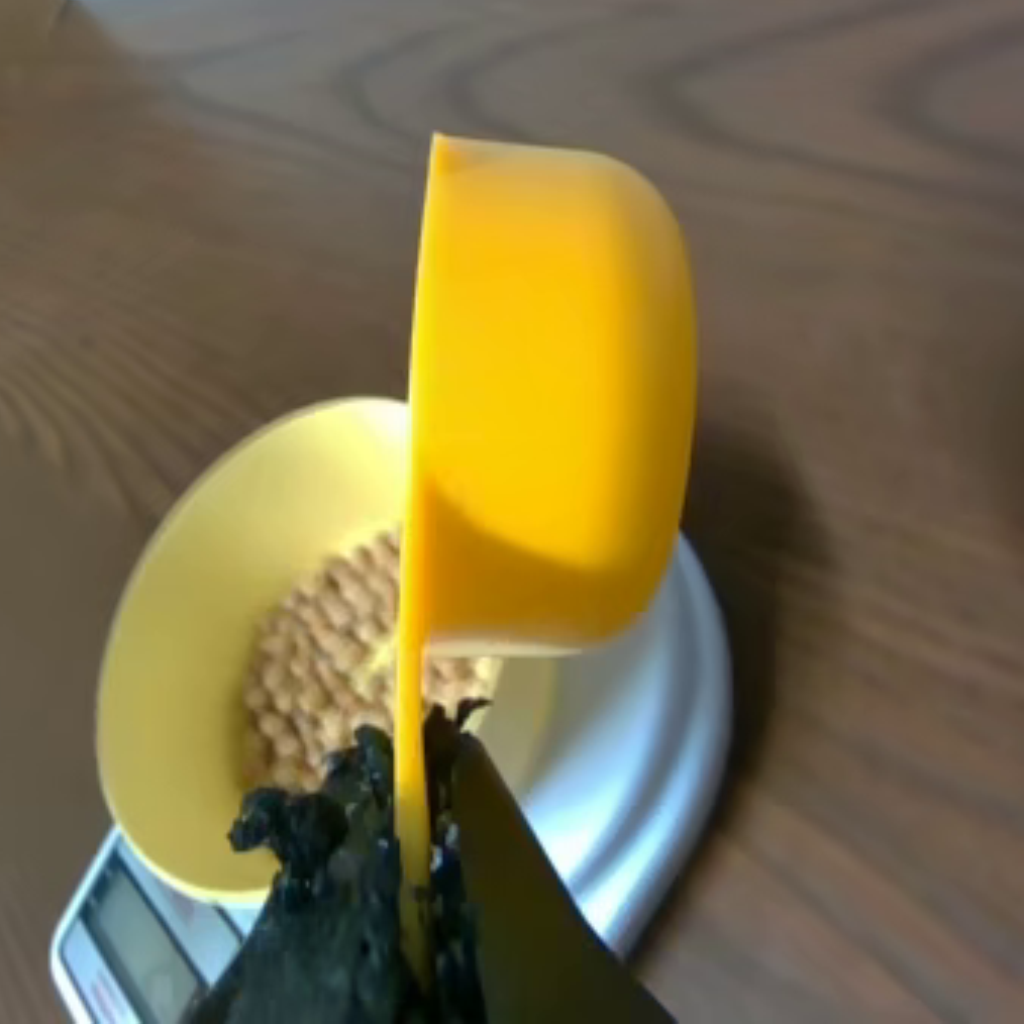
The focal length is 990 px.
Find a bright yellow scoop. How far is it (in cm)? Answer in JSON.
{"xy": [552, 368], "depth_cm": 9.8}
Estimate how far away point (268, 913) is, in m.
0.06
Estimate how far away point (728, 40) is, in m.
0.36
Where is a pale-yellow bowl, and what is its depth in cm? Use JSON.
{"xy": [304, 492], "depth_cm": 26.9}
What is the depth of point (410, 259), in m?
0.41
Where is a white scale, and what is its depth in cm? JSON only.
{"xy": [625, 771], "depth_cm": 21.1}
